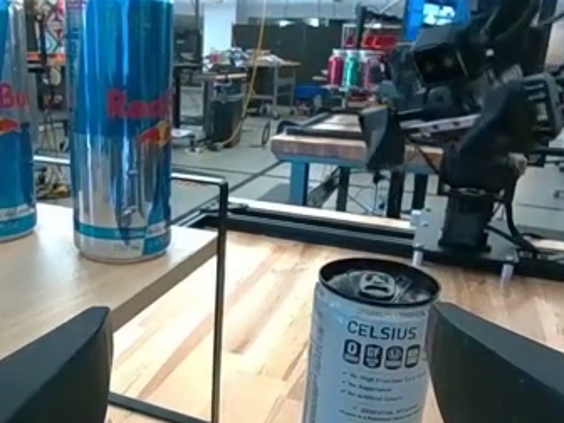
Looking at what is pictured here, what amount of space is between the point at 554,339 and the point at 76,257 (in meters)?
0.482

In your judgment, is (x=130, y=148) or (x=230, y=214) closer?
(x=130, y=148)

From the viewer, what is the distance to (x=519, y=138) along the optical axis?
19.57 inches

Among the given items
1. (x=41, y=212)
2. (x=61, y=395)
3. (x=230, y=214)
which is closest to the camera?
(x=61, y=395)

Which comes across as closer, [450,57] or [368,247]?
[450,57]

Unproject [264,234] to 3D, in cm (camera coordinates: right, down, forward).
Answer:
(-2.9, 3.5, 83.0)

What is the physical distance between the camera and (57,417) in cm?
7.4

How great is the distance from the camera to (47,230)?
321mm

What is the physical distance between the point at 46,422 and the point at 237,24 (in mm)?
4973

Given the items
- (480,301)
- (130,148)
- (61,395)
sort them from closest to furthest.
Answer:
(61,395) < (130,148) < (480,301)

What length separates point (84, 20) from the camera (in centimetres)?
24.7

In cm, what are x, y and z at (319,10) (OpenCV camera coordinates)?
(29.6, -167.0, 469.2)

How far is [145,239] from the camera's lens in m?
0.280

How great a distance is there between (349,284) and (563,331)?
42.0cm

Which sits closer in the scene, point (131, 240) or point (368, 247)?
point (131, 240)

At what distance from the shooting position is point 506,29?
550 mm

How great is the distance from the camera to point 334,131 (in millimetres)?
2209

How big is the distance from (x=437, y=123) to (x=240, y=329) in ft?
0.909

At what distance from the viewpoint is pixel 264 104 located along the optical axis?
15.705 ft

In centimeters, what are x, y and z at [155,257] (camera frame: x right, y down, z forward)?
(-6.9, 2.5, 28.9)

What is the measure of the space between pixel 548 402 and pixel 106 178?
23.1 cm

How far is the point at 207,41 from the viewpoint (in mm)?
4831

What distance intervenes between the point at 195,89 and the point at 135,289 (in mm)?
4772
